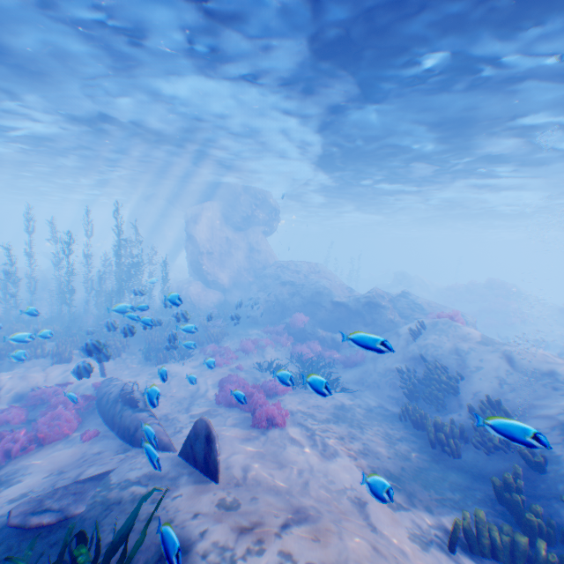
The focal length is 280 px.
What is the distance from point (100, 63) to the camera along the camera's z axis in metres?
10.4

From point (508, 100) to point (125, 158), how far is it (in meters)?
23.4

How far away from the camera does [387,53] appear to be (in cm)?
900

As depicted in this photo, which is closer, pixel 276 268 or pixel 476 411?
pixel 476 411

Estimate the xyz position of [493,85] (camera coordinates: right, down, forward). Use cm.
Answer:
(774, -719, 1034)

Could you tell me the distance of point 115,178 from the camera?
1116 inches

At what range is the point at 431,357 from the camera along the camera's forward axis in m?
12.7

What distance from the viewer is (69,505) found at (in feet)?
15.6

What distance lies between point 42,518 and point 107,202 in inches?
1970

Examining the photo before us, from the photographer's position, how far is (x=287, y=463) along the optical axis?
20.8 feet

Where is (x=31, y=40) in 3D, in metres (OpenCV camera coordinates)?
(-8.31, -7.99, 9.35)

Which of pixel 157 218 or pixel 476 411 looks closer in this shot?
pixel 476 411

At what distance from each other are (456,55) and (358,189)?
1863cm

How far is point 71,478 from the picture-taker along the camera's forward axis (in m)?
5.92

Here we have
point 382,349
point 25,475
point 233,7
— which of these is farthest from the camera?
point 233,7

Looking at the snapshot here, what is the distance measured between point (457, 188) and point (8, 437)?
3115cm

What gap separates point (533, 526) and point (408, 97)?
13.4 metres

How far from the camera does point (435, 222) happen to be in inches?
1853

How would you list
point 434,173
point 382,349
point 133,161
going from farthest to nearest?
point 133,161 → point 434,173 → point 382,349

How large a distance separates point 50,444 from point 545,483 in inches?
501

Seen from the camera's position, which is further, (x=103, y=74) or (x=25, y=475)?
(x=103, y=74)

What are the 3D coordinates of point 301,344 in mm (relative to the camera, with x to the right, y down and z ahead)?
(1228, 3849, 17469)

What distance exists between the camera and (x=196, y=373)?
46.8ft
